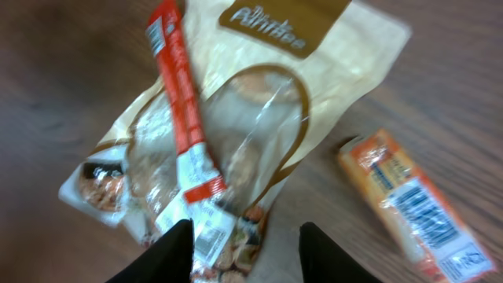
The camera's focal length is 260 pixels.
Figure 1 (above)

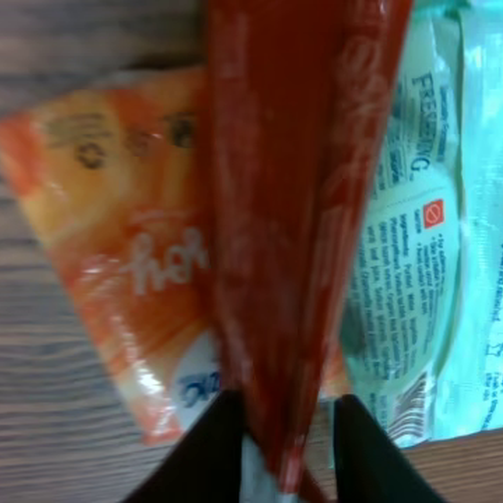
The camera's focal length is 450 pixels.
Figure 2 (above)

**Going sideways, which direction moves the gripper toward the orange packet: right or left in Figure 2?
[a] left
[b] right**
a

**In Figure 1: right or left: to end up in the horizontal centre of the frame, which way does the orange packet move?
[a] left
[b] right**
a

